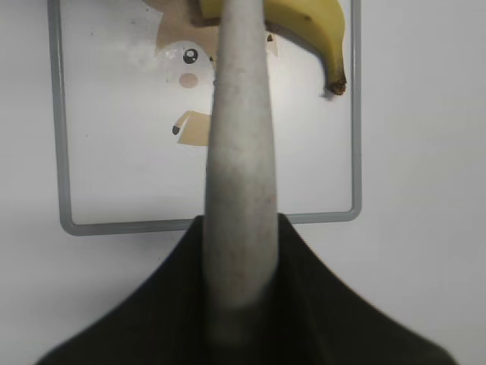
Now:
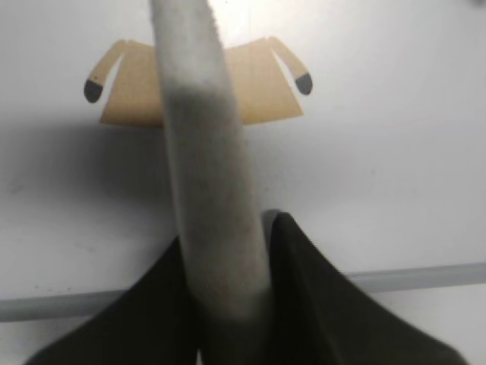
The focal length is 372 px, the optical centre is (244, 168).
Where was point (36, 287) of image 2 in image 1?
[142, 218]
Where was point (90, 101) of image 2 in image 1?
[174, 134]
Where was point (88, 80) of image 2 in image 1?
[174, 126]
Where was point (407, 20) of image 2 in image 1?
[302, 104]
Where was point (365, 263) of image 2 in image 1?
[292, 209]
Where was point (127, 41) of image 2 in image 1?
[191, 110]
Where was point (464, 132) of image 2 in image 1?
[330, 149]
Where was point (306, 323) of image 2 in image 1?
on the gripper
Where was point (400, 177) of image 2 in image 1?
[305, 168]
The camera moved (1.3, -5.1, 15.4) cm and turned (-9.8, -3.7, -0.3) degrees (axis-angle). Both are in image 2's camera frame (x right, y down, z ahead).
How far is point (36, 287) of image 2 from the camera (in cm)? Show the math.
In image 1: (142, 218)
Lens distortion: small
With the camera's turn undone = (142, 218) rotated by (9.8, 3.7, 0.3) degrees = (168, 153)
Disparity in y = 153 - 287 = -134 px
Pixels from centre = 153 - 168 = -15 px
Depth = (focal length * move down - pixels from centre * move ahead) / disparity = (372 * (-5.1) - (-15) * 15.4) / (-134) = (-1897.2 - (-231)) / (-134) = -1666.2 / (-134) = 12.4 cm
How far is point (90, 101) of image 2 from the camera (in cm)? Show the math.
In image 1: (174, 134)
Lens distortion: small
With the camera's turn undone = (174, 134) rotated by (9.8, 3.7, 0.3) degrees = (197, 69)
Disparity in x = 197 - 90 = 107 px
Pixels from centre = 197 - 244 = -47 px
Depth = (focal length * move right - pixels from centre * move ahead) / disparity = (372 * 1.3 - (-47) * 15.4) / 107 = (483.6 - (-723.8)) / 107 = 1207.4 / 107 = 11.3 cm
